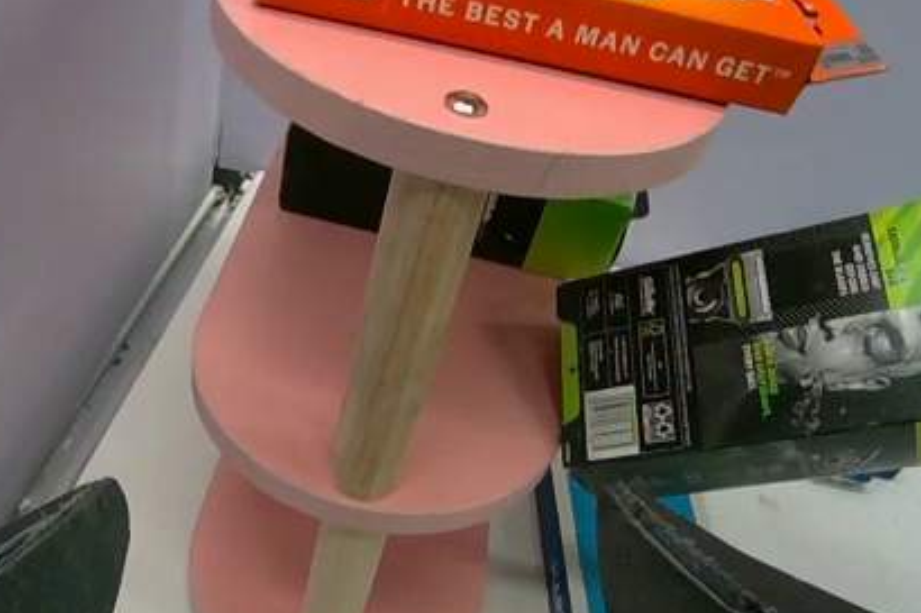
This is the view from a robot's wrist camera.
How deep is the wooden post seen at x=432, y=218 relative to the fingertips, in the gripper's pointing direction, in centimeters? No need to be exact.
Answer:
Approx. 12 cm.
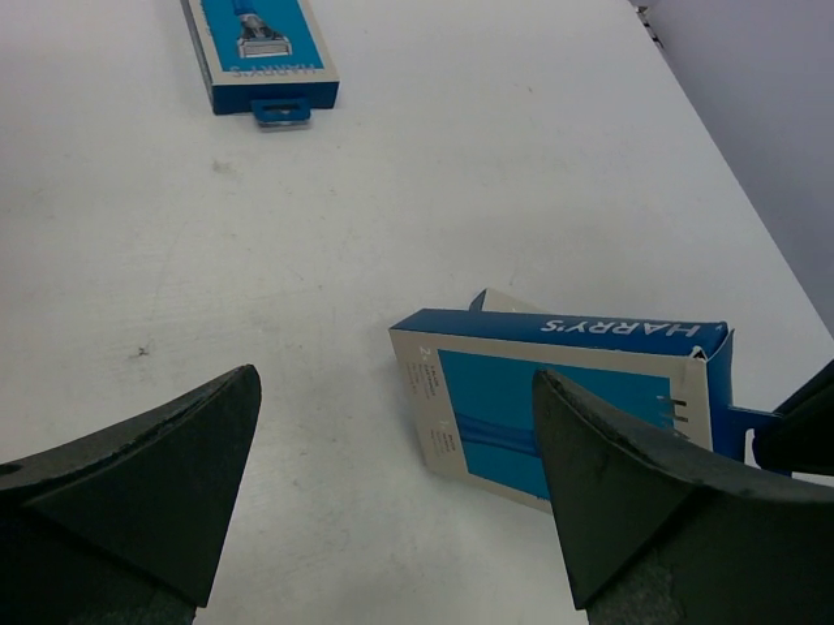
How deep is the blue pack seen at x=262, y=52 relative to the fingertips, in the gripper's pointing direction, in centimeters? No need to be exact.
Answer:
Approx. 38 cm.
